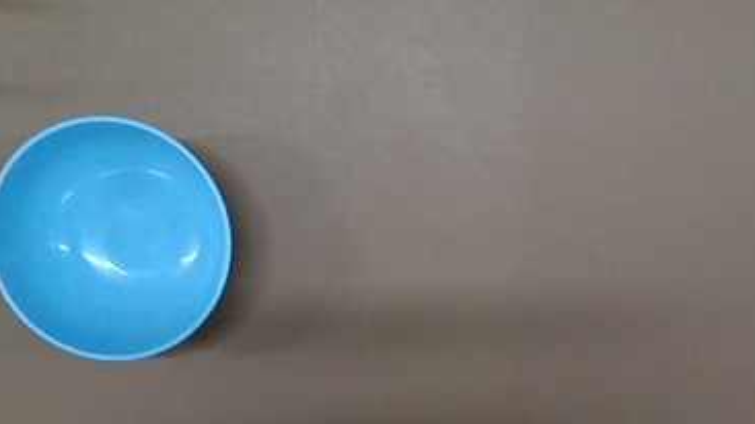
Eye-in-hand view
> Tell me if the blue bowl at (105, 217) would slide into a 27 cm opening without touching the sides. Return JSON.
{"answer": true}
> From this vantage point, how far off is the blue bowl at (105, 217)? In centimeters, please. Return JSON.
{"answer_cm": 47.4}
